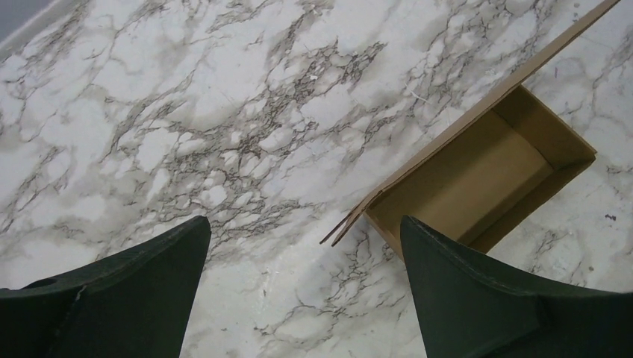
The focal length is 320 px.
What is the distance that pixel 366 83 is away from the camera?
36.0 centimetres

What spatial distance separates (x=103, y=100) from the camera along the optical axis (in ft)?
1.31

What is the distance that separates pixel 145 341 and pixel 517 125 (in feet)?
1.17

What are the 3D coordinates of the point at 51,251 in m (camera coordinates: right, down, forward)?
(-0.307, 0.079, 0.366)

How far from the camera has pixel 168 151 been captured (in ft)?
1.22

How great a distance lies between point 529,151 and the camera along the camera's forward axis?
0.32 meters

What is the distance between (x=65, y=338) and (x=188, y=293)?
0.06 m

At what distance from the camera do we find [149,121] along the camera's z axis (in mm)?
384

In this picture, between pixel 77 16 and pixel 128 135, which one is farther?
pixel 77 16

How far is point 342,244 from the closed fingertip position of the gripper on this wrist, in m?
0.19

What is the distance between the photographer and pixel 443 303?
0.10 metres

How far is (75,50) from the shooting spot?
0.42 metres

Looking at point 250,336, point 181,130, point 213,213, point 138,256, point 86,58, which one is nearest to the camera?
point 138,256

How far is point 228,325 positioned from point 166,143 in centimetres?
21.5

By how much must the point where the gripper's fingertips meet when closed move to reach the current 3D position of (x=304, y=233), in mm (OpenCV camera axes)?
(-9, 33, 187)

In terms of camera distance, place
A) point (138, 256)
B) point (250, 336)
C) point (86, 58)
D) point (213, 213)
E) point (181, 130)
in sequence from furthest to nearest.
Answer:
1. point (86, 58)
2. point (181, 130)
3. point (213, 213)
4. point (250, 336)
5. point (138, 256)

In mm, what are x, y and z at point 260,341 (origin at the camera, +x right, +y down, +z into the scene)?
(-59, 158, 320)

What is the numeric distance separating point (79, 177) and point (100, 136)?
55 millimetres

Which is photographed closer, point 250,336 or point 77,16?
point 250,336

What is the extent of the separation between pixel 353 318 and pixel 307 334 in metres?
0.05

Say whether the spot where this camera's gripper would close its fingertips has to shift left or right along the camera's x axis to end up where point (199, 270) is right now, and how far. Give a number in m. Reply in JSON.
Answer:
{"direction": "left", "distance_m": 0.044}

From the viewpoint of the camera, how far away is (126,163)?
377mm

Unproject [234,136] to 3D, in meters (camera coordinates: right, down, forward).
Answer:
(-0.097, -0.053, 0.367)

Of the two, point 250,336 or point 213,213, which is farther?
point 213,213

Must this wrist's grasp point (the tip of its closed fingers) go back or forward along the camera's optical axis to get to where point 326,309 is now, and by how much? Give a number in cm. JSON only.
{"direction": "forward", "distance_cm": 16.9}

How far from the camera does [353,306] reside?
31.6 centimetres

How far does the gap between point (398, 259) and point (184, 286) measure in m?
0.24
